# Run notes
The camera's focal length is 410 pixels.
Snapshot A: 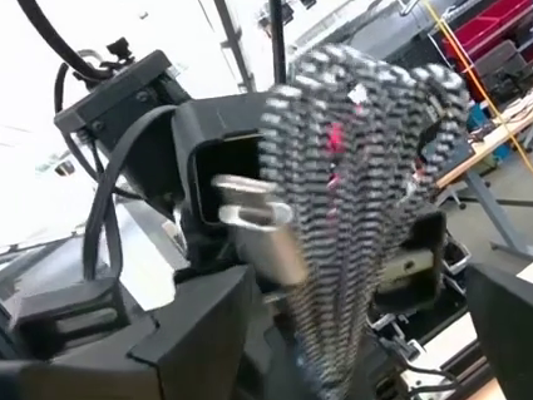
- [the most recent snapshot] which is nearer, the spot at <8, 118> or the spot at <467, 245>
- the spot at <467, 245>
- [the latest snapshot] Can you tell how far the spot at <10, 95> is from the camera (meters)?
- approximately 3.22 m
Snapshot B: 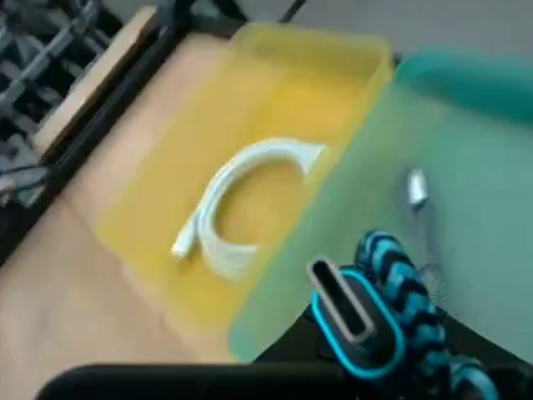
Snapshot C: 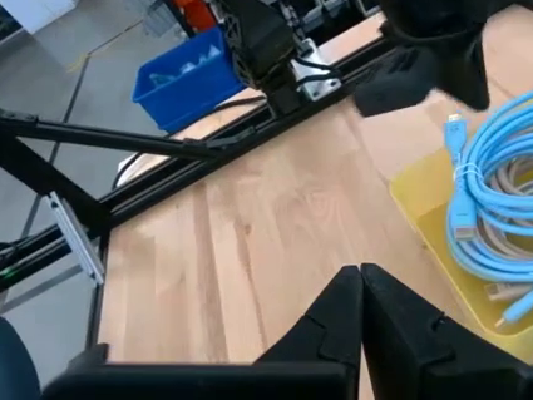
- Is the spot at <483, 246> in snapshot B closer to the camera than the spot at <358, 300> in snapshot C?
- no
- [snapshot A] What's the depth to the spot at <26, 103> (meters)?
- approximately 3.37 m
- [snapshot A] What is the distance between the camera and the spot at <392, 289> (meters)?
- approximately 0.20 m
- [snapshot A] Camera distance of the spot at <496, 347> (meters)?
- approximately 0.08 m
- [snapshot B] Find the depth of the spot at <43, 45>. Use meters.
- approximately 1.93 m
